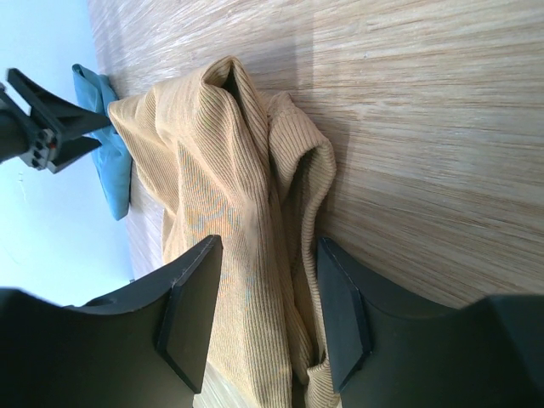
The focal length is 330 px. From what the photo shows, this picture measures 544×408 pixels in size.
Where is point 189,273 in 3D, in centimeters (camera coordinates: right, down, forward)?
(-2.4, 2.0, 9.7)

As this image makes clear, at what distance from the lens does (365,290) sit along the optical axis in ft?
0.278

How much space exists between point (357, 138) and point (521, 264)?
0.212 ft

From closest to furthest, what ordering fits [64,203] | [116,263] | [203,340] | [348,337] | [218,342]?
[348,337] < [203,340] < [218,342] < [64,203] < [116,263]

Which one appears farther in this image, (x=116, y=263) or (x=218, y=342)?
(x=116, y=263)

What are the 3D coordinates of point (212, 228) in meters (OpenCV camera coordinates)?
(-0.031, 0.012, 0.169)

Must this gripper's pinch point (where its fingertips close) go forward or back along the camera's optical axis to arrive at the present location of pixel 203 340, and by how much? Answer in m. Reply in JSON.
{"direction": "back", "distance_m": 0.038}

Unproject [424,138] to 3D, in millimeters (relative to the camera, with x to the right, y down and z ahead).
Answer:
(46, -20, 101)

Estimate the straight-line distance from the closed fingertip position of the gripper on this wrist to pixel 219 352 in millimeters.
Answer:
76

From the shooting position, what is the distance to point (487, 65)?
3.28 inches

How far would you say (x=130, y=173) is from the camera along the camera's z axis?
53.8 centimetres

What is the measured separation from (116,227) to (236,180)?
2.431ft

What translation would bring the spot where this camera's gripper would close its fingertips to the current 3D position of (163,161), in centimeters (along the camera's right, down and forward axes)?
(-7.6, -4.8, 8.8)

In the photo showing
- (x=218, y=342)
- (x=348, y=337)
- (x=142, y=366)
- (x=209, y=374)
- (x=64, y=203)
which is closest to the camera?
(x=142, y=366)

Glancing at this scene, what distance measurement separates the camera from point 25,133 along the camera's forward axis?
0.390 meters

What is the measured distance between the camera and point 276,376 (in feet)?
0.487

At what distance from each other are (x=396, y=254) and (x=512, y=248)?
3.8 centimetres

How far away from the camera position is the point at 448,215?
0.100 m

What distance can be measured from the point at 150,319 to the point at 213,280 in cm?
6.3

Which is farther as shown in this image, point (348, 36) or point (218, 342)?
point (218, 342)

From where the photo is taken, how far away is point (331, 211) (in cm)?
14.4

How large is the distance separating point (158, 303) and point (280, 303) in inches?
3.13

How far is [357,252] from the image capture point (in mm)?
136

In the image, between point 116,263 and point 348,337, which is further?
point 116,263

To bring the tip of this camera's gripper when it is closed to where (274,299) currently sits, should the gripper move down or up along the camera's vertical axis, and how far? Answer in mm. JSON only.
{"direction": "down", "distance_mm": 23}

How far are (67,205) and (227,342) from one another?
69.0 cm

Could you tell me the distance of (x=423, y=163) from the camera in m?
0.103
